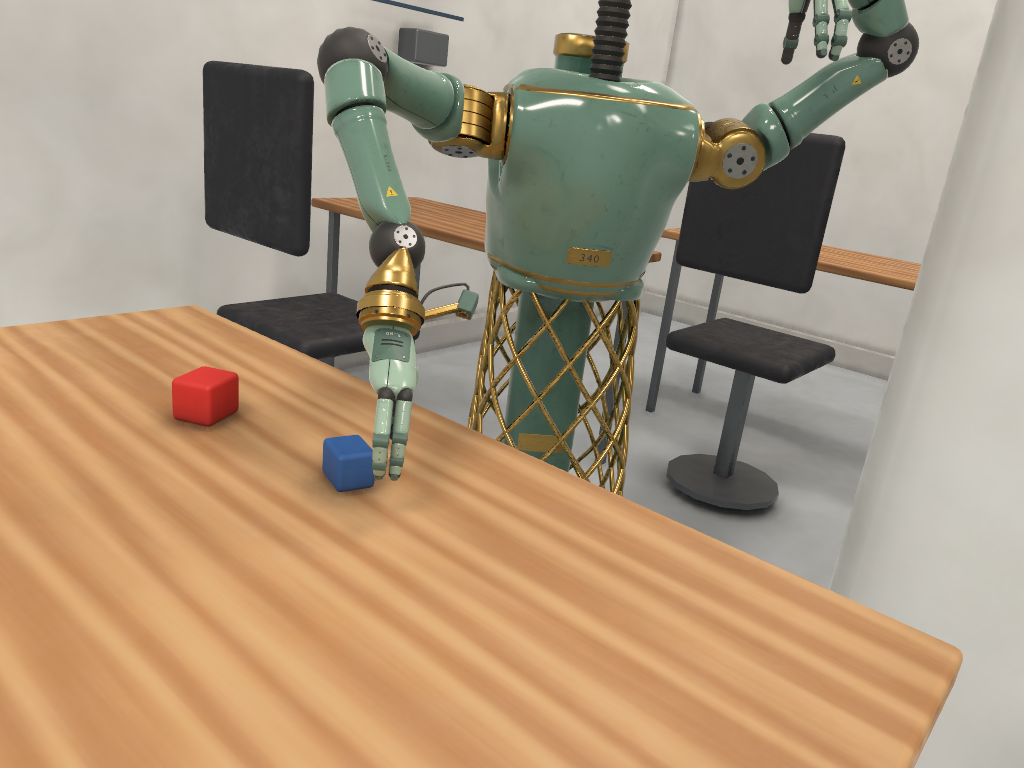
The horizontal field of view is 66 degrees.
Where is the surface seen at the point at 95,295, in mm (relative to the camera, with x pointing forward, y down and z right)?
(2468, -278, -1306)

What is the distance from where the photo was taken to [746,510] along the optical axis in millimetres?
2453

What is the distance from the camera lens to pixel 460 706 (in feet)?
1.692

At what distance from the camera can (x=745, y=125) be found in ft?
3.443

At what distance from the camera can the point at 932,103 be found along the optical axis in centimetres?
373.8

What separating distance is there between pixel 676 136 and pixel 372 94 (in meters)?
0.417

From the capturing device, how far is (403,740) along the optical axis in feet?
1.585

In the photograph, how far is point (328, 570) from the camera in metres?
0.644

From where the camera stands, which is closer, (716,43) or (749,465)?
(749,465)

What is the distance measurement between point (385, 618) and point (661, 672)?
20.8 cm

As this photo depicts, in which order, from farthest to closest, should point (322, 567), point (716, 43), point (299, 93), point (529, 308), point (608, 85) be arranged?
point (716, 43) > point (299, 93) > point (529, 308) > point (608, 85) > point (322, 567)

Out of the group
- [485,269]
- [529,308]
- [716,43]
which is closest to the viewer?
[529,308]

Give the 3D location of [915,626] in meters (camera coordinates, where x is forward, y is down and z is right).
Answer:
(1.041, 0.321, 0.534)

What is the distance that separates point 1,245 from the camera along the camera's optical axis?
222.9 centimetres

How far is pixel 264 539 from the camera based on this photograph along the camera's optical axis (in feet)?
2.220

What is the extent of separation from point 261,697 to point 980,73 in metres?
1.011

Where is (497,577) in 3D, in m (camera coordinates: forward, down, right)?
(0.662, 0.163, -0.012)

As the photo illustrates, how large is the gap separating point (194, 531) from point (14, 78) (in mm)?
2048

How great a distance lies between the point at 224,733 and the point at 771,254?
1.906m

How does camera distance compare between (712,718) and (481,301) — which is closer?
(712,718)

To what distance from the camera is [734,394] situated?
2.440 metres

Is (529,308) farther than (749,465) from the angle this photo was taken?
No

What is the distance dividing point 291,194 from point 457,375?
168.6cm
